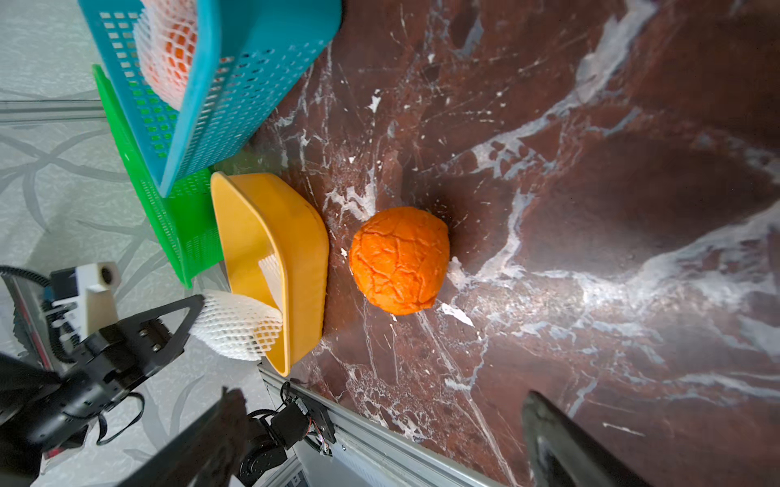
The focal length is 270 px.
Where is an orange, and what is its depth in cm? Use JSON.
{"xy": [399, 252], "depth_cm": 15.9}
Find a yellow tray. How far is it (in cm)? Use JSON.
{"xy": [269, 222], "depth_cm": 24.8}
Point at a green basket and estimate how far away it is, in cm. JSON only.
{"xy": [180, 215], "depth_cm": 43.6}
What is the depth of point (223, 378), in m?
0.756
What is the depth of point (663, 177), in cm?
11.0
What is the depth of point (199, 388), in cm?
71.9
